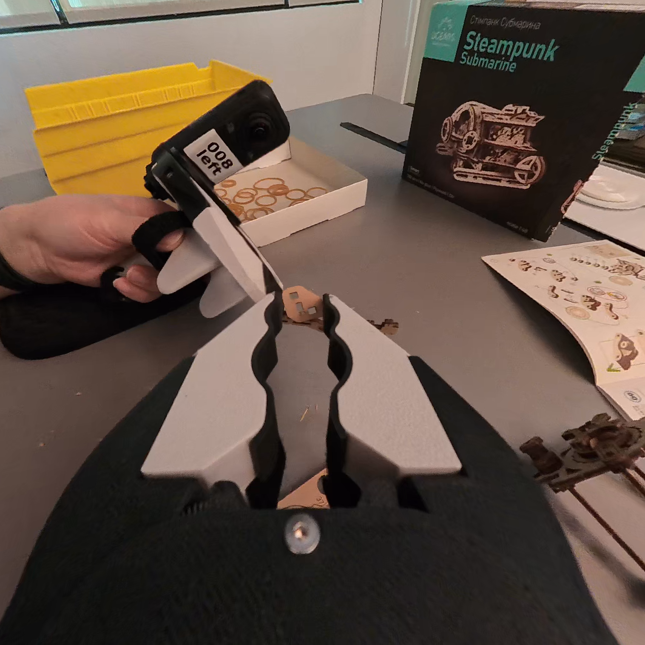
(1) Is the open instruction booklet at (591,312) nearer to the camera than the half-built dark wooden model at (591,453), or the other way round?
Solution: The half-built dark wooden model is closer.
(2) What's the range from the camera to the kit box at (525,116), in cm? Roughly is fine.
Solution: 29 cm, roughly.
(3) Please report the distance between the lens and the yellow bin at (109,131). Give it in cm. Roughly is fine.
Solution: 33 cm.
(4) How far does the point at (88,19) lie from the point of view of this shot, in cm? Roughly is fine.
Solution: About 179 cm from the camera.
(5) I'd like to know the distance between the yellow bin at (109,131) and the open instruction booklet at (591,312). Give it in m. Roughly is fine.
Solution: About 0.50 m, straight-line.
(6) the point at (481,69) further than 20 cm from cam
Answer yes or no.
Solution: yes
